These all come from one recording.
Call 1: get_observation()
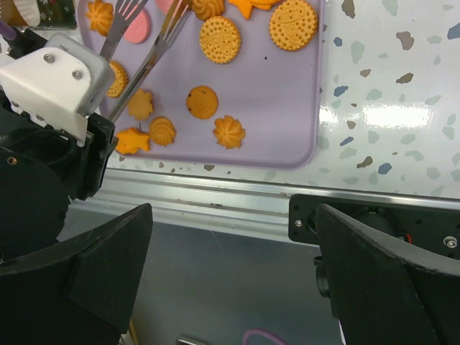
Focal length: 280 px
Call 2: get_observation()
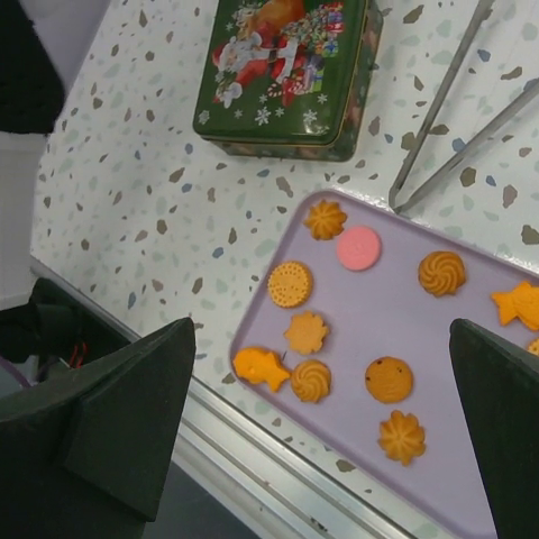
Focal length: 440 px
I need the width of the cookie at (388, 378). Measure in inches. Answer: Around 1.7 inches.
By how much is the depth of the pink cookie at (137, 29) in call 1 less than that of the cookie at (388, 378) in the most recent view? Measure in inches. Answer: 2.1 inches.
